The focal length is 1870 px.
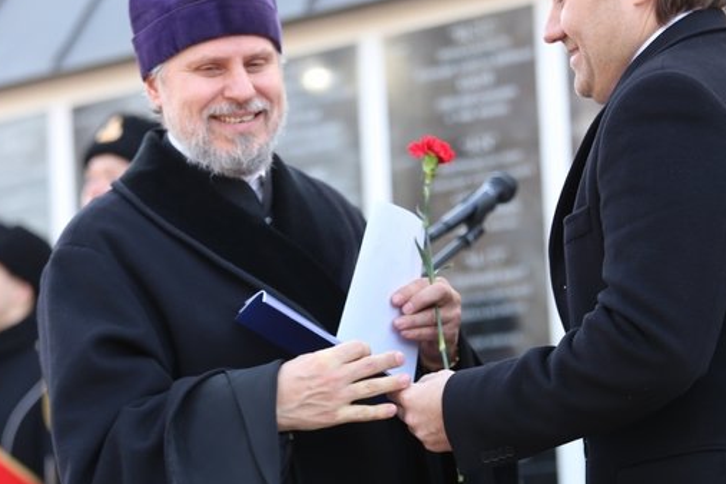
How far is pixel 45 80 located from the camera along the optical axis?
8.48 meters

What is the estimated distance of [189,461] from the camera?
3829mm

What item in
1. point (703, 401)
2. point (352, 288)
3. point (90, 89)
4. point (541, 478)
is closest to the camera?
point (703, 401)

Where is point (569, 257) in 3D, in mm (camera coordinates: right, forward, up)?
(389, 3517, -28)

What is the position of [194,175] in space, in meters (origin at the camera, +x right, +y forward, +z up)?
(-0.39, 4.32, 0.15)

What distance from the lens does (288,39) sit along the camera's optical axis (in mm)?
7691

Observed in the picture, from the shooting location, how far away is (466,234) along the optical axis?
4587 mm

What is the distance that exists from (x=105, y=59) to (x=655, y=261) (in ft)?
17.1

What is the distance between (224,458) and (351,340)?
1.18ft

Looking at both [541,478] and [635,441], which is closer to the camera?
[635,441]

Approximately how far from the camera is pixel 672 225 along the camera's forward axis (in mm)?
3203

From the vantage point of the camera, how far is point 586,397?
3.31 metres

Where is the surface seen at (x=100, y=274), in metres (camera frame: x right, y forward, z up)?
(-0.57, 4.07, -0.07)

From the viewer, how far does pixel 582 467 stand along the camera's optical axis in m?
6.59

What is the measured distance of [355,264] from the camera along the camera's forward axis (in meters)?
4.42

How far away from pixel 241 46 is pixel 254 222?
44 centimetres

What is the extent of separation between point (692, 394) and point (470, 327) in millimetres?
3658

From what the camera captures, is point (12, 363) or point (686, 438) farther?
point (12, 363)

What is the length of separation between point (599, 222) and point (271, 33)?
51.8 inches

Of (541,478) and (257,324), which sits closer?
(257,324)

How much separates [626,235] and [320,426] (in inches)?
35.1

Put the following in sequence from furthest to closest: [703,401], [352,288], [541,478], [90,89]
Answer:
[90,89]
[541,478]
[352,288]
[703,401]

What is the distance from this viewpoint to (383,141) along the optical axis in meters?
7.35
